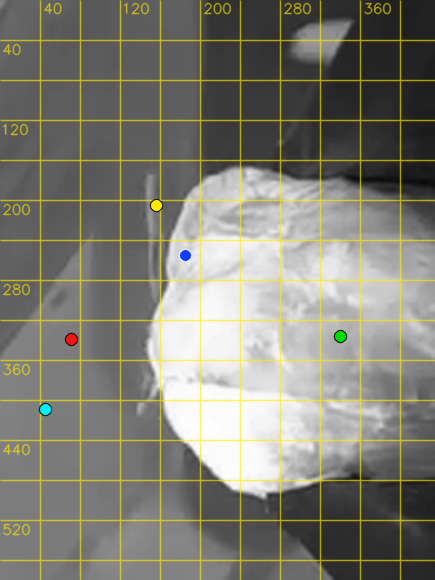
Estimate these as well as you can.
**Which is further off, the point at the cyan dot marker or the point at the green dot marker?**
point at the cyan dot marker

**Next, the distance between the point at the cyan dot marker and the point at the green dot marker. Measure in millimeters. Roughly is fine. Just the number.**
138

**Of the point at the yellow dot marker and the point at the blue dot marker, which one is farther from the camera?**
point at the yellow dot marker

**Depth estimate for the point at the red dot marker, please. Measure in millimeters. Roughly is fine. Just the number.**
221

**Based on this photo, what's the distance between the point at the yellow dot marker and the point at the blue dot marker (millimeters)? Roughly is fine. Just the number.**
70

